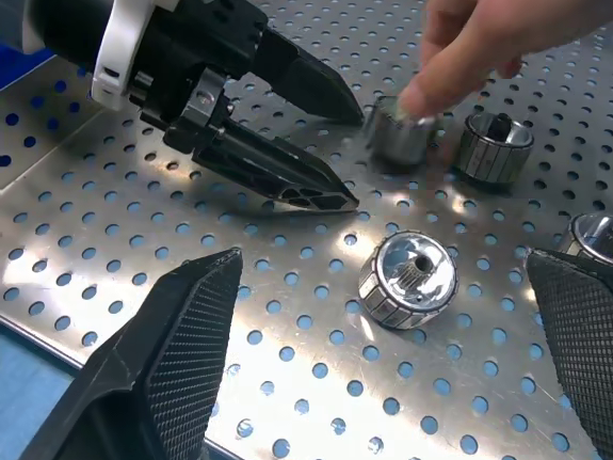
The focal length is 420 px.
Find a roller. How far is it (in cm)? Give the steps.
Pixel: (407, 280)
Edges: (372, 315), (441, 246)
Apparent size = sqrt((441 - 372)^2 + (315 - 246)^2) = 98 px
True size: about 4.0 cm
Distance from the camera = focal length * true size / apparent size = 420 * 4.0 / 98 = 17.1 cm
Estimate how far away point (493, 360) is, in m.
0.172
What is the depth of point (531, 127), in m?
0.262
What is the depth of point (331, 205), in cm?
20.5
